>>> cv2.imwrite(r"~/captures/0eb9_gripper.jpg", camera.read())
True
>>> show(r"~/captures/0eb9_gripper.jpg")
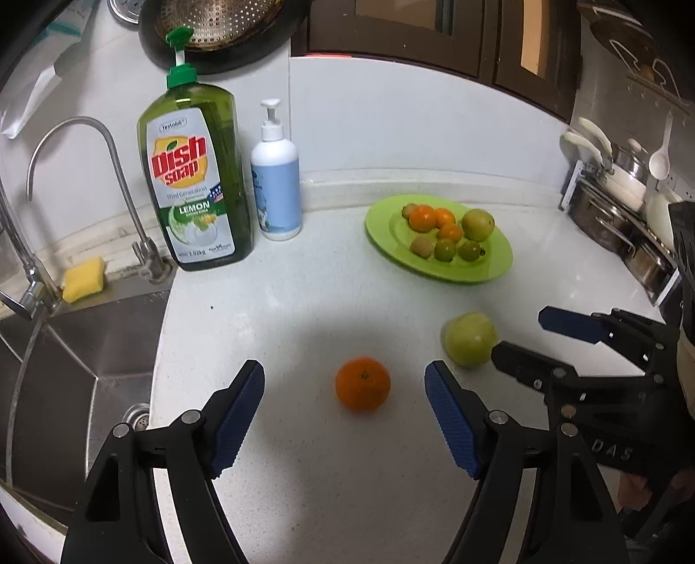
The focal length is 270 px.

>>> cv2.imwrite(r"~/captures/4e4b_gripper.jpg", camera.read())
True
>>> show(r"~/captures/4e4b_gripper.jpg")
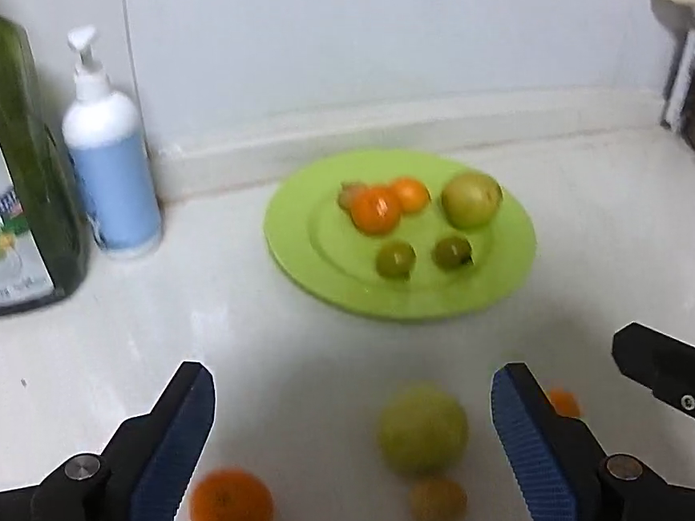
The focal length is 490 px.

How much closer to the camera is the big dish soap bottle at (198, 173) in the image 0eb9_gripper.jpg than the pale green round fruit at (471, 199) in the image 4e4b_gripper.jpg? 168 millimeters
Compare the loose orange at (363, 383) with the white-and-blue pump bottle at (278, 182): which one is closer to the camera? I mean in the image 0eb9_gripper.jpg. The loose orange
